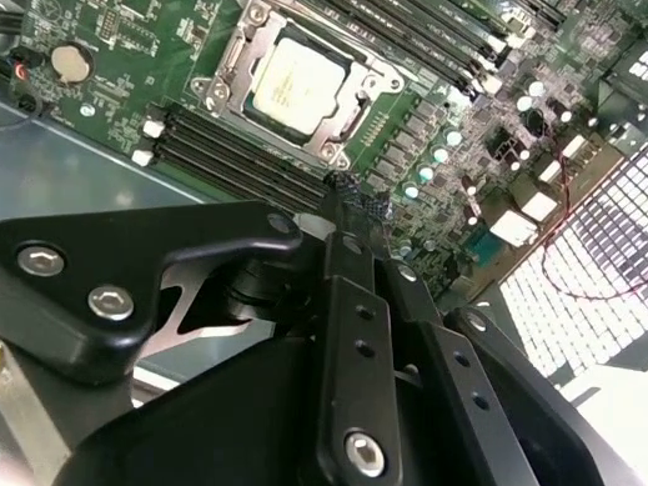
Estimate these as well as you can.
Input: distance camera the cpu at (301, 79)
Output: 26.5 cm
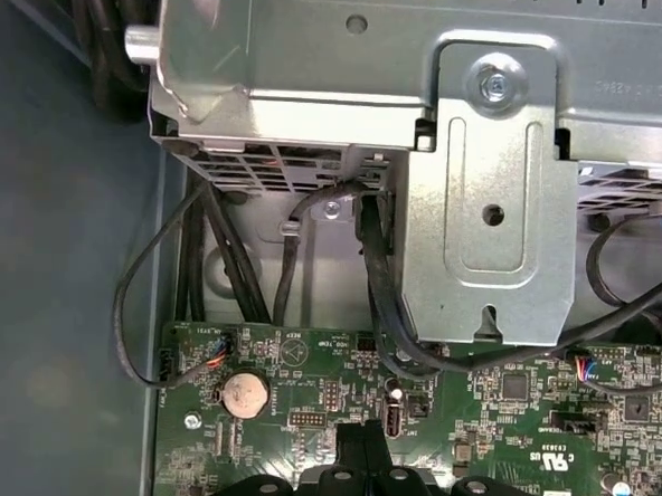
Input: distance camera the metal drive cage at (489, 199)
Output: 12.2 cm
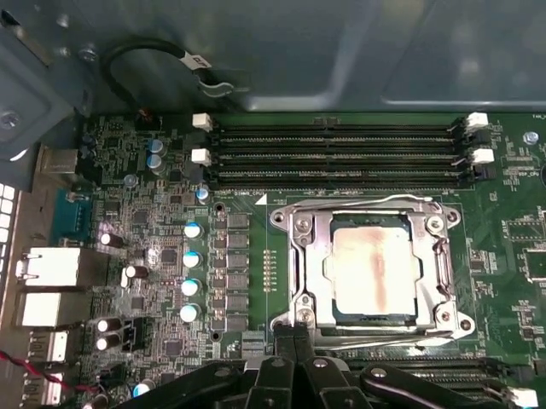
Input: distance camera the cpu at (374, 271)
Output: 16.9 cm
